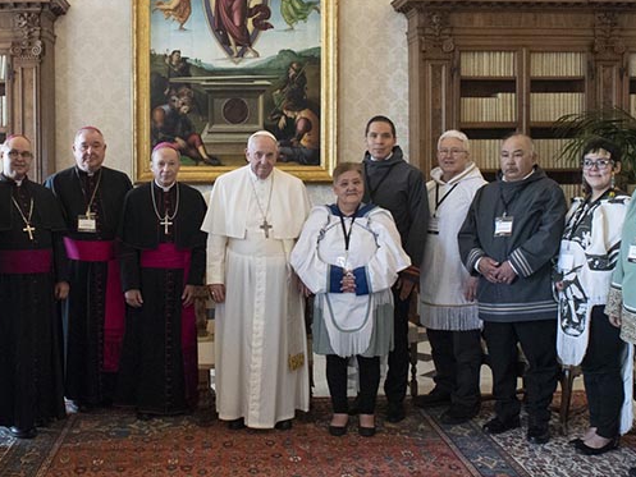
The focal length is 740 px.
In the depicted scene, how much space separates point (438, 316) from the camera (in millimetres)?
5046

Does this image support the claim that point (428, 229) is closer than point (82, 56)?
Yes

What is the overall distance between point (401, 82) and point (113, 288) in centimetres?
373

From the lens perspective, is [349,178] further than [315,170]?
No

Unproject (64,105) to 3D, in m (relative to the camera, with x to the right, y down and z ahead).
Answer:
(-2.43, -1.28, 6.87)

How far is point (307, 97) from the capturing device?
7.14 m

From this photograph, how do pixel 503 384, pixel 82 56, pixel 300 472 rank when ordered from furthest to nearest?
pixel 82 56 → pixel 503 384 → pixel 300 472

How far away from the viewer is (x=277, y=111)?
711 centimetres

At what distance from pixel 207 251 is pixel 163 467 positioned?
1437 mm

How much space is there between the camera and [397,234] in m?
4.48

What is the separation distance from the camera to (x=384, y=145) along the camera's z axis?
502 cm

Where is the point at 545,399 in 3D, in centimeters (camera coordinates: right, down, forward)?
(132, 95, 450)

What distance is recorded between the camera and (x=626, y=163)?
675cm

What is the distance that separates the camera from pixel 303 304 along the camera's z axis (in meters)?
4.73

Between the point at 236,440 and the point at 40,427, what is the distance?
1.26 meters

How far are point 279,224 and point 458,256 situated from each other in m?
1.25

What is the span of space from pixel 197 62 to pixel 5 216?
10.7 ft

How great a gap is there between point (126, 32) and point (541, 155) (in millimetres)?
4142

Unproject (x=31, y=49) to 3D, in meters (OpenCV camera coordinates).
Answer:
(-2.60, -1.72, 6.48)

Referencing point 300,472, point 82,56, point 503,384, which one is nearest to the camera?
point 300,472

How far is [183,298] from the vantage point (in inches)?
189

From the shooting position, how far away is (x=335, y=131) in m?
7.14

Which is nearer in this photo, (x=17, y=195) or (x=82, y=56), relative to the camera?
(x=17, y=195)
